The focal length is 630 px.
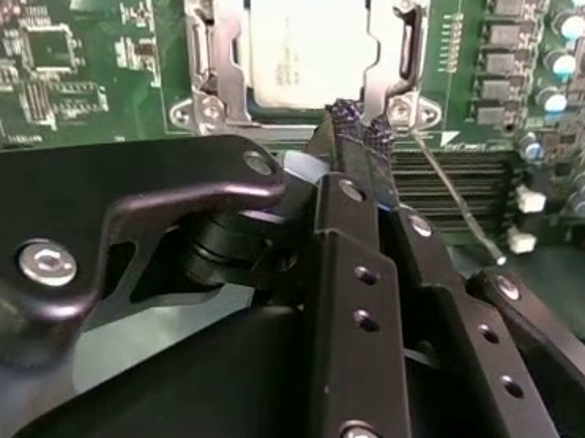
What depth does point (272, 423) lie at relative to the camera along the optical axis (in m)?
0.07

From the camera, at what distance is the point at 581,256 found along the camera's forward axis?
267mm

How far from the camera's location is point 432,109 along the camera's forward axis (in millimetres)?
234

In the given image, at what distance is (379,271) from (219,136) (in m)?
0.04

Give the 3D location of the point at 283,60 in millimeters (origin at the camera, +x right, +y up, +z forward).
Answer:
(-3, 55, 216)

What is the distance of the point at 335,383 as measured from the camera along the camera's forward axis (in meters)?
0.07

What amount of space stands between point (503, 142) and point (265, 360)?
19.2 cm

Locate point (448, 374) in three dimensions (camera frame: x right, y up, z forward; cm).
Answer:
(2.2, -2.2, 8.8)

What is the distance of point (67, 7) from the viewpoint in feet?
0.70

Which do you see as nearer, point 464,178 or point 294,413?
point 294,413

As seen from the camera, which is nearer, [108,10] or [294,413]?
[294,413]

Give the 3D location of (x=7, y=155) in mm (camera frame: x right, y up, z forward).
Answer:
(-39, 9, 85)

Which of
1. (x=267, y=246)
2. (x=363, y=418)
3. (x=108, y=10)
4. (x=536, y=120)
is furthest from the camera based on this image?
(x=536, y=120)

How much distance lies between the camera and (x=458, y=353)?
0.09 metres

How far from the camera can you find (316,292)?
0.284 feet

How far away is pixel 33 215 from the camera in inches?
3.06

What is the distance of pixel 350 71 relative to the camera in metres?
0.22

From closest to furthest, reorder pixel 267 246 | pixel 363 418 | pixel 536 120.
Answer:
pixel 363 418, pixel 267 246, pixel 536 120

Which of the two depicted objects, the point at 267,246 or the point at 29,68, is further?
the point at 29,68

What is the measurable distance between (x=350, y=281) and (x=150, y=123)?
168 mm

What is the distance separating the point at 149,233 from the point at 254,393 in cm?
3.3

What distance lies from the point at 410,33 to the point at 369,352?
163 mm

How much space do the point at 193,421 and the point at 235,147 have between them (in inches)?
2.30
